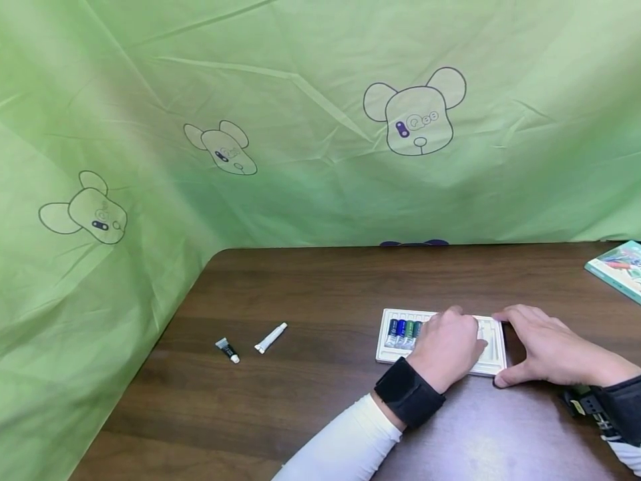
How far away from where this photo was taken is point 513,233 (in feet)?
1.754

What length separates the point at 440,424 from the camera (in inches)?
15.37

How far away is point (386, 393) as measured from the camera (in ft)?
1.139

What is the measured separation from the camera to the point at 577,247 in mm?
525

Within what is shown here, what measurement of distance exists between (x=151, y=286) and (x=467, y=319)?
1.784ft

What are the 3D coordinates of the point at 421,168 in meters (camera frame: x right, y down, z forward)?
(0.148, -0.117, 0.442)

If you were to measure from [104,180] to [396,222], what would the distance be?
0.488 m

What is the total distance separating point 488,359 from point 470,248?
0.247m

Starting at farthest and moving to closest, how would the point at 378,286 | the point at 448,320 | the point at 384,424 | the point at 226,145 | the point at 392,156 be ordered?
the point at 378,286 > the point at 226,145 > the point at 392,156 > the point at 448,320 > the point at 384,424

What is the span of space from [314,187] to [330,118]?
5.86 inches

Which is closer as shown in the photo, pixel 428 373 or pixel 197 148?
pixel 428 373

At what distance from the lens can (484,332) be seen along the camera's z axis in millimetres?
456

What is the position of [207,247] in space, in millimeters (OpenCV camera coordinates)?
(-256, 18, 742)

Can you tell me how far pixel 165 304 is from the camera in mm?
632

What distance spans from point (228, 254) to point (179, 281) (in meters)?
0.138

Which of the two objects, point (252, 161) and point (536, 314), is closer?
point (536, 314)

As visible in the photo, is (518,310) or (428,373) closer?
(428,373)

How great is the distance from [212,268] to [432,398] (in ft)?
1.872

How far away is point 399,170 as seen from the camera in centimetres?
45.5

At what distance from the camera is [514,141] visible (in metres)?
0.372

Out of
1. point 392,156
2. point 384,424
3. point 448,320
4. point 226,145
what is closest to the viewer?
point 384,424

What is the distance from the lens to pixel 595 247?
1.680 ft

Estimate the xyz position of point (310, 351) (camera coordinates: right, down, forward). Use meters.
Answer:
(-0.015, 0.207, 0.523)
